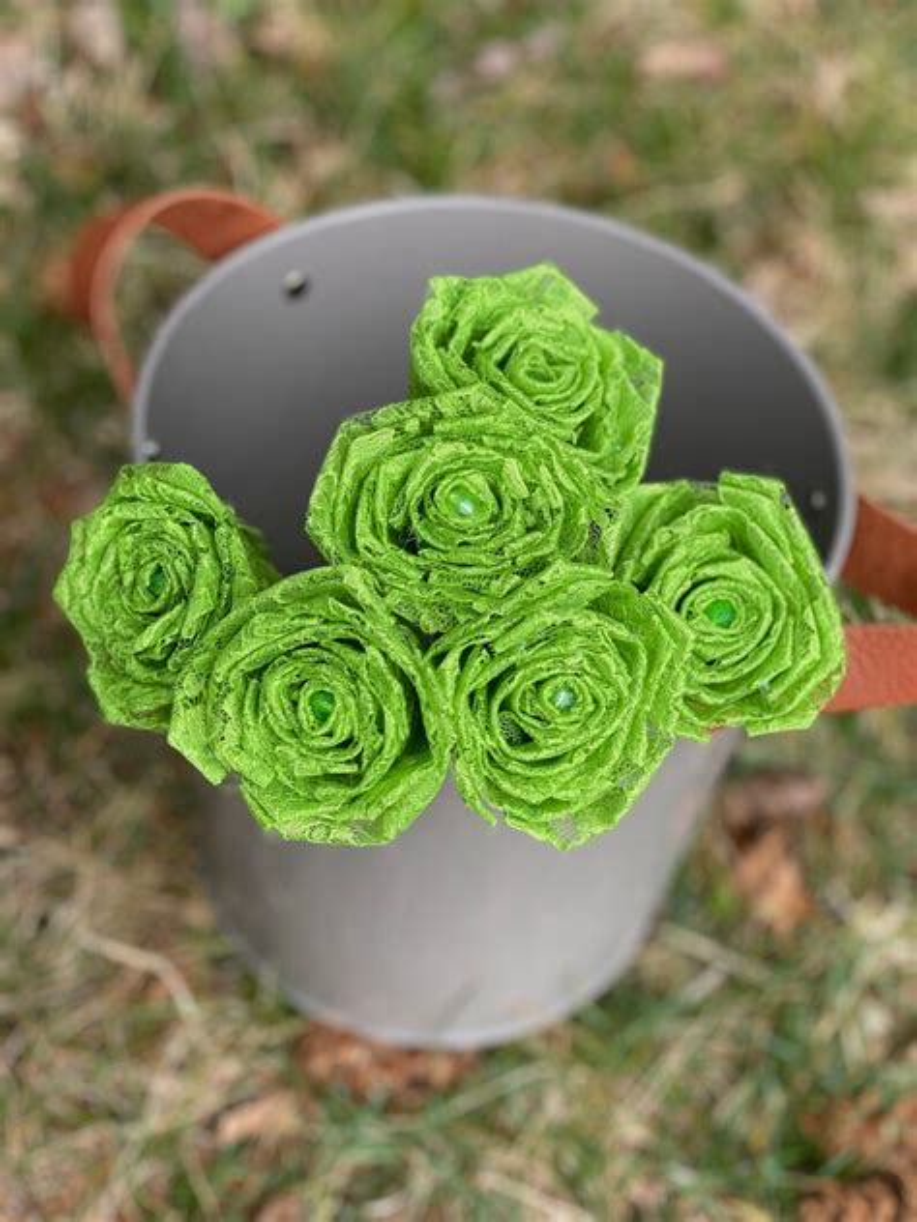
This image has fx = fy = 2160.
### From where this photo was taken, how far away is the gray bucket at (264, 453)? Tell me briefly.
67.7 centimeters from the camera.

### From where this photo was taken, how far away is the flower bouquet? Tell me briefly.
50.2 centimeters from the camera.

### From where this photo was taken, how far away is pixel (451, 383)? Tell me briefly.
52.8 centimeters from the camera.

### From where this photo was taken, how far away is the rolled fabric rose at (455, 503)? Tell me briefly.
50.0 centimeters from the camera.

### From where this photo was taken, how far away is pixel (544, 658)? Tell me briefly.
49.9 centimeters from the camera.

